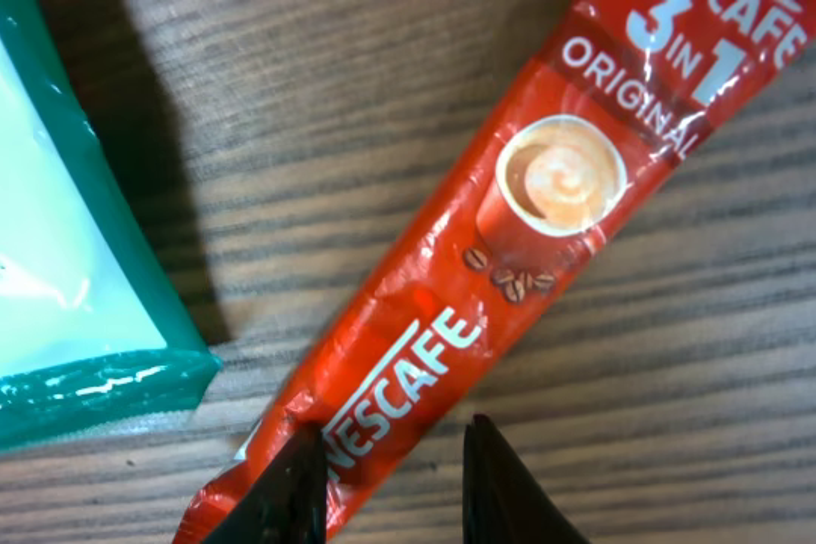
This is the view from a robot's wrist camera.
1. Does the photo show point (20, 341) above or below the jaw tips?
above
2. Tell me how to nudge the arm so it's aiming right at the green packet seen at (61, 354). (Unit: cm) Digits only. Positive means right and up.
-6.0, 2.0
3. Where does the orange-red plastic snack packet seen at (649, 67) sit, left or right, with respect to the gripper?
right
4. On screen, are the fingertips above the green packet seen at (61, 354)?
no
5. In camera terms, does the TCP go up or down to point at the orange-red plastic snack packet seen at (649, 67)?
up
